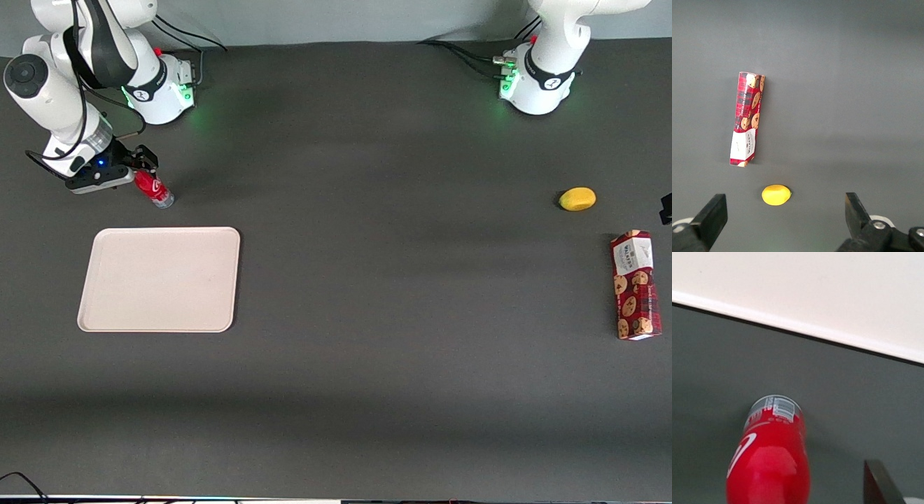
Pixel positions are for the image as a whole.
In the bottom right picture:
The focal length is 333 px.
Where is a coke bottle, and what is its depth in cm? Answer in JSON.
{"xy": [766, 476], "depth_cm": 18.6}
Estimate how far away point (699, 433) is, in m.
0.31
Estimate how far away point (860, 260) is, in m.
0.28
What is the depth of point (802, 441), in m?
0.24
